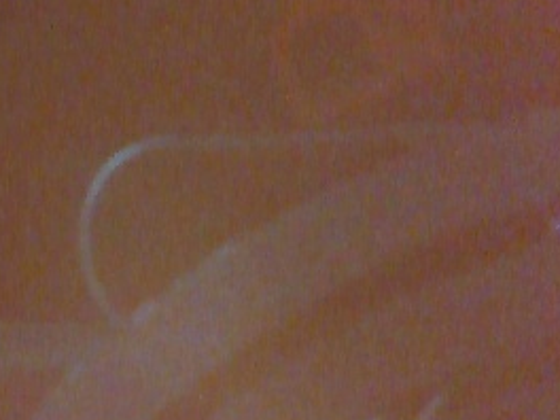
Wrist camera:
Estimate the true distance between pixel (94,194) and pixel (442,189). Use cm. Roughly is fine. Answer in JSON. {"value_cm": 2}
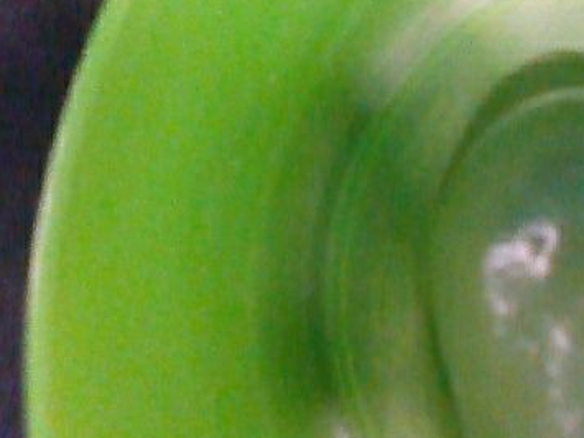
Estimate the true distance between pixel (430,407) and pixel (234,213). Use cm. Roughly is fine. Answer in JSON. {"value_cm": 3}
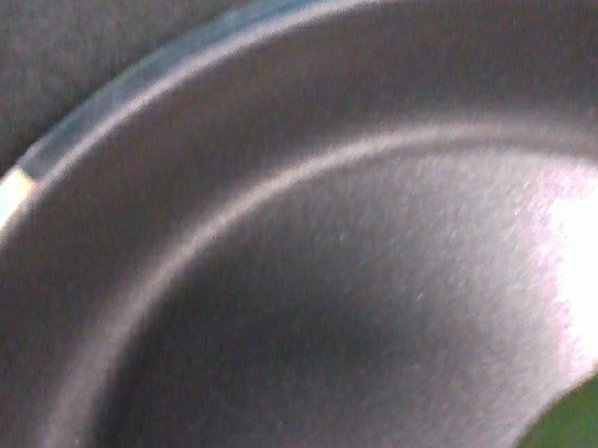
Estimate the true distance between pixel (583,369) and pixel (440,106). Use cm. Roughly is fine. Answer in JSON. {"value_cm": 6}
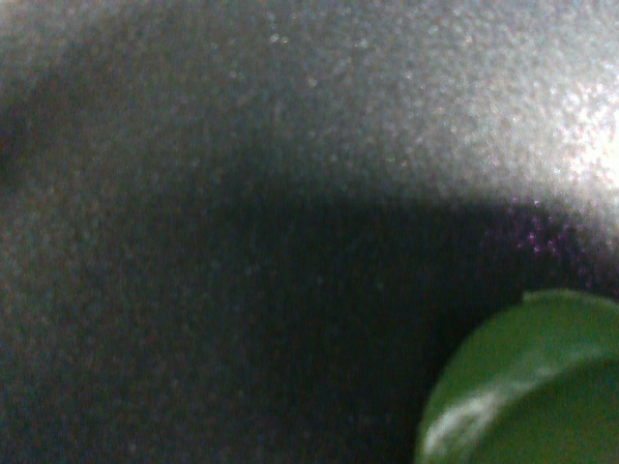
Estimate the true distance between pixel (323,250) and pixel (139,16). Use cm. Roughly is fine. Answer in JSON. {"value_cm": 3}
